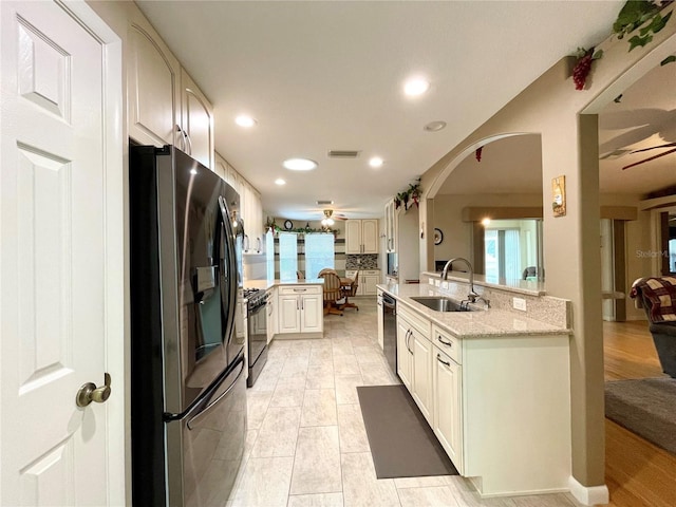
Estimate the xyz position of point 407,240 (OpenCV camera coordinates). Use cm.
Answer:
(124, -24, 510)

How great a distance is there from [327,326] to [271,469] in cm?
359

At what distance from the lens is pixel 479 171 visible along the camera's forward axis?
4.06m

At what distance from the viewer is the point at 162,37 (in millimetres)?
1400

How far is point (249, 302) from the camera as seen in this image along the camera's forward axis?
288 centimetres

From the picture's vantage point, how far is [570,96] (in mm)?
1564

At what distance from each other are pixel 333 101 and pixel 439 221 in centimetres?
402

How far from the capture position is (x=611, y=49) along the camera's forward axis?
4.52ft

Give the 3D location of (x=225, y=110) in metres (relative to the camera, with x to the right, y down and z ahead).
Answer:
(-0.84, -1.07, 2.13)

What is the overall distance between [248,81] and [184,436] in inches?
75.7

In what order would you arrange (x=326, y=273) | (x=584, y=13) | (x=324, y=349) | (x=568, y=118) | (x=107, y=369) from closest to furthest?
(x=107, y=369) < (x=584, y=13) < (x=568, y=118) < (x=324, y=349) < (x=326, y=273)

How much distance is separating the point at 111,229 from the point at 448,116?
2.33 m

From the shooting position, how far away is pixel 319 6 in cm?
124

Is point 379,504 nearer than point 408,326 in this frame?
Yes

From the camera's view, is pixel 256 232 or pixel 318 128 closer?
pixel 318 128

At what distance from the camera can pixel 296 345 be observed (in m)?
4.23

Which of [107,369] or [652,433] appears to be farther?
[652,433]

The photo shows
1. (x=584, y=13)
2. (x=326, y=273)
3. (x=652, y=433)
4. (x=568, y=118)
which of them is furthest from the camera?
(x=326, y=273)

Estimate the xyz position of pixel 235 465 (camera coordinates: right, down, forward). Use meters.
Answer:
(-0.59, 1.21, 1.62)

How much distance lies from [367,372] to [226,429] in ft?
6.55

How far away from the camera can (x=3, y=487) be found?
665mm

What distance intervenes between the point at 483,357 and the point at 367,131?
2.00 m

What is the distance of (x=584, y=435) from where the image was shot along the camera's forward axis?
151cm
